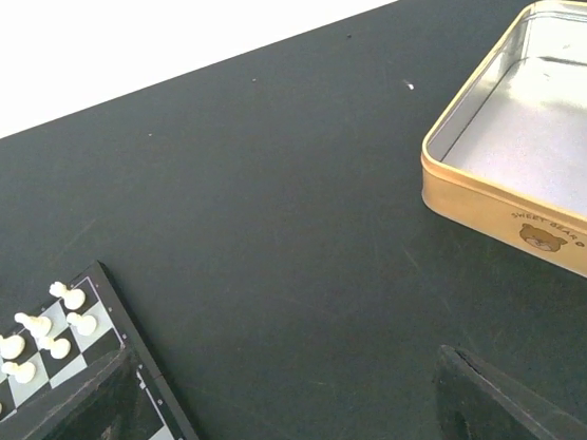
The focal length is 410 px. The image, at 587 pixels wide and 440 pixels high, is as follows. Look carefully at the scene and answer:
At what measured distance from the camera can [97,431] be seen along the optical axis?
2.91 inches

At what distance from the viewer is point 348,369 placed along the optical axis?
10.80 inches

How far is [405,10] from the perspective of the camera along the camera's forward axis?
0.472m

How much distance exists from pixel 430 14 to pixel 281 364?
0.397m

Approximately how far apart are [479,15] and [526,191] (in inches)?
9.00

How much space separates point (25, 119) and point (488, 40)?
60.3cm

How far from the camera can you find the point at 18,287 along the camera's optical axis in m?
0.400

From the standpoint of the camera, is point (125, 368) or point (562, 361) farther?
point (562, 361)

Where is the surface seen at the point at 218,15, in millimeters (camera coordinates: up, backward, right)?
(246, -496, -91)

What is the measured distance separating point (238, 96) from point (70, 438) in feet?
1.451

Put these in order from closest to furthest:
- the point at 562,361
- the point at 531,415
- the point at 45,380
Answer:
the point at 531,415 < the point at 562,361 < the point at 45,380

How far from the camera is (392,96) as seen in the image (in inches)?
15.83

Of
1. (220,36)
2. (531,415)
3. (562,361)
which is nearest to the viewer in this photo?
(531,415)

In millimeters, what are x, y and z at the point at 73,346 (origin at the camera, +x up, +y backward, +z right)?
(-103, -324, -179)

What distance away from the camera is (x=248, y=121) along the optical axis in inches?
17.28

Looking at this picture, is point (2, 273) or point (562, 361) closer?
point (562, 361)

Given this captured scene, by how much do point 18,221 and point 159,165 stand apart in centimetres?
18.4

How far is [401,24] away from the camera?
0.459 m

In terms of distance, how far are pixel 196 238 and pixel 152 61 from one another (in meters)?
0.293

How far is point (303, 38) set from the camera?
1.630ft

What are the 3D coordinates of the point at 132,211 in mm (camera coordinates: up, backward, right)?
(9, -414, -164)

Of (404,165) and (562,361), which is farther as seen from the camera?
(404,165)

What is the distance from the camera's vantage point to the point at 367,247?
321 mm
